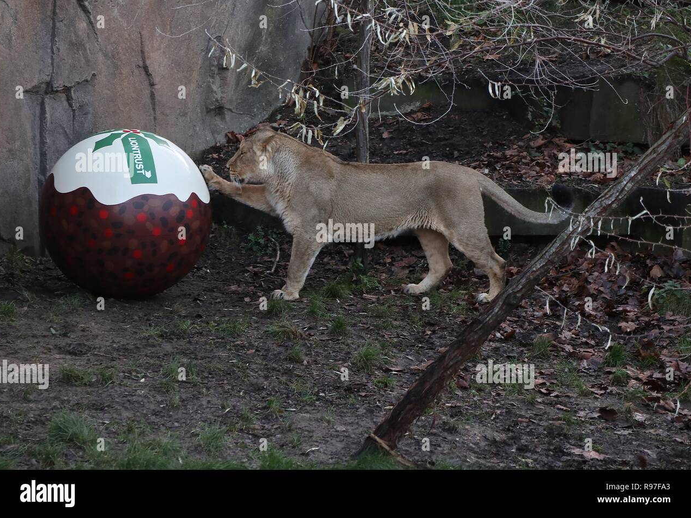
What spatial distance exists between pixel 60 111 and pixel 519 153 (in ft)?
17.6

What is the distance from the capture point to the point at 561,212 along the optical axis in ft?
23.8

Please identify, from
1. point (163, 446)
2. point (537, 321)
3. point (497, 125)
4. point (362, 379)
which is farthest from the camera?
point (497, 125)

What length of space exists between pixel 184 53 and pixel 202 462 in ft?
19.4

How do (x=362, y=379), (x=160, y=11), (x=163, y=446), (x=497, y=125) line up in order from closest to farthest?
(x=163, y=446) < (x=362, y=379) < (x=160, y=11) < (x=497, y=125)

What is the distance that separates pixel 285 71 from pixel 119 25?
2.77 meters

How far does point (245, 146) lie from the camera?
24.9 feet

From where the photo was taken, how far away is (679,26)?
4.21 metres

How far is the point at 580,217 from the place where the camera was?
3985 mm

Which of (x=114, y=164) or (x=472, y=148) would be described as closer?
(x=114, y=164)

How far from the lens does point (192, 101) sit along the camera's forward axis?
29.6 ft

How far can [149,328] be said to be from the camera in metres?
6.00

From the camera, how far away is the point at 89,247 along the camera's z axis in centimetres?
603

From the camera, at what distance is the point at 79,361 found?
5269 mm

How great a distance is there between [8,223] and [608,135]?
704 centimetres

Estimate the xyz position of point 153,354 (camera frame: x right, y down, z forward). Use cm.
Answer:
(-138, 69, 552)

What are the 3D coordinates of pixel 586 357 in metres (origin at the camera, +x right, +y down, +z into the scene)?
(1.97, 0.80, 6.27)

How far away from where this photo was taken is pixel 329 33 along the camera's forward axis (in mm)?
10672

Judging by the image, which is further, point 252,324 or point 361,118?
point 361,118

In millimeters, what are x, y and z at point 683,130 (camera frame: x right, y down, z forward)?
(1742, -660, 3960)

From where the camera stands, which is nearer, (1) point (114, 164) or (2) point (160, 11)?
(1) point (114, 164)

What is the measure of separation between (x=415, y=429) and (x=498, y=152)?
5.48 m

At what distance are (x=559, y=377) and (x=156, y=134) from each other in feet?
17.0
